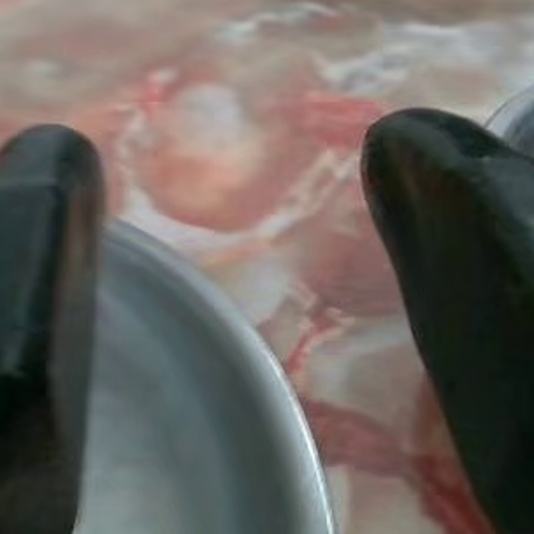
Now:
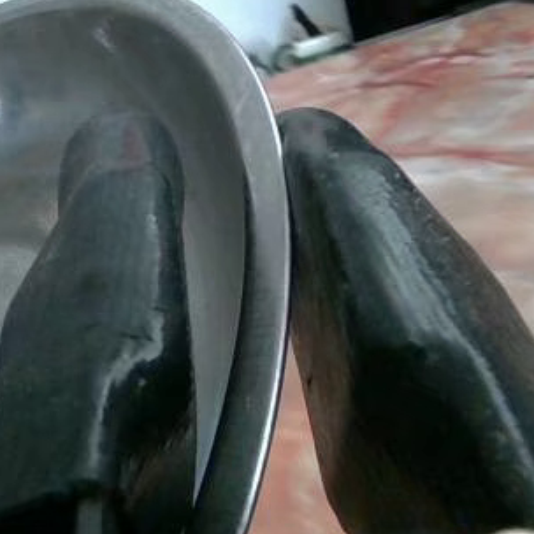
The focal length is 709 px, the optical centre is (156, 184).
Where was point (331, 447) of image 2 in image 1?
on the gripper
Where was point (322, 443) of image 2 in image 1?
on the gripper
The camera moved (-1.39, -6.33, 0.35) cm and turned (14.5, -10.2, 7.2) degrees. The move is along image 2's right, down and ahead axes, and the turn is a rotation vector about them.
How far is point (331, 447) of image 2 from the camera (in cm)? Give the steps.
Match in image 1: it moves with the camera, so can't triangulate
Estimated depth: about 6.9 cm
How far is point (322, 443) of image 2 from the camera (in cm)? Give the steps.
Match in image 1: it moves with the camera, so can't triangulate
Estimated depth: about 7.3 cm
